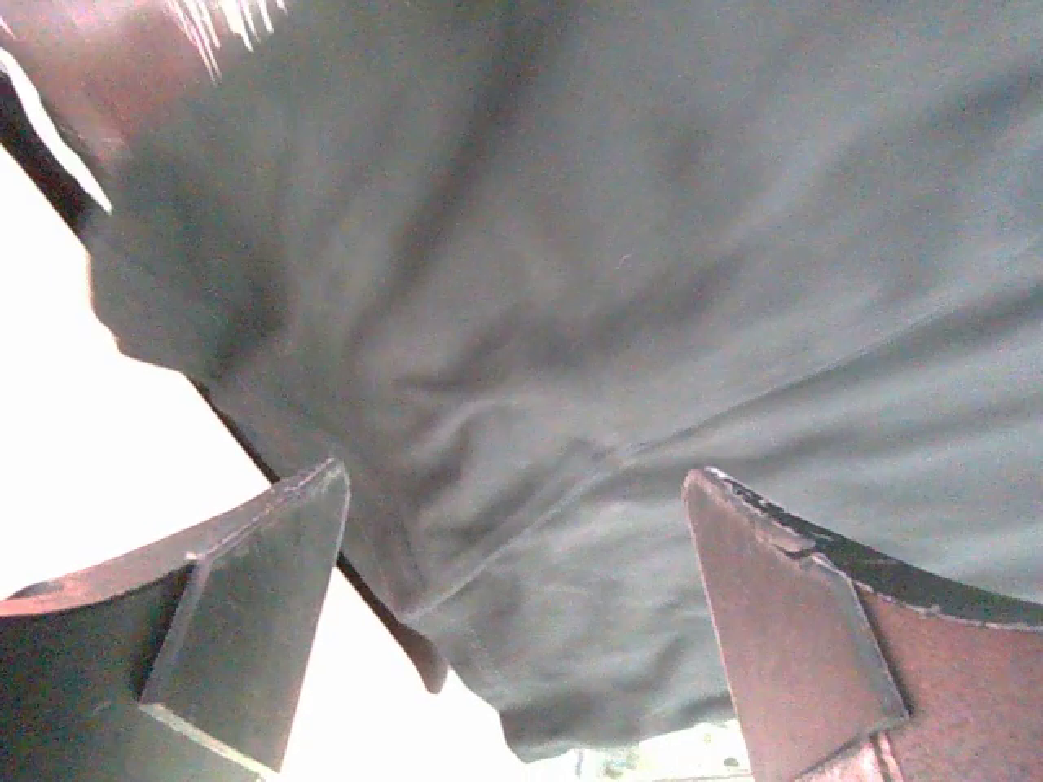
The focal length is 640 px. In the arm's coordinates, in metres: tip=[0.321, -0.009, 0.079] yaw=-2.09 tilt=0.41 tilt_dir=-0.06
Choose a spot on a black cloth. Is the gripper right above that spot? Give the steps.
Black cloth: pixel (533, 259)
Where the gripper would land: (559, 354)
Error right in the image ≈ -0.009 m
Error up in the image ≈ 0.032 m
Image right, in the arm's axes = (cos(yaw), sin(yaw)) = (cos(-2.09), sin(-2.09)) = (-0.496, -0.868)
Image up, in the arm's axes = (-sin(yaw), cos(yaw)) = (0.868, -0.496)
Move = error right × image right + error up × image up = -0.009 × (-0.496, -0.868) + 0.032 × (0.868, -0.496) = (0.032, -0.008) m
New position = tip + move = (0.321, -0.009) + (0.032, -0.008) = (0.353, -0.017) m
Distance to move = √(0.032² + (-0.008)²) = 0.033 m
Lined up (within 0.02 m)? 0.033 ≥ 0.02, so no
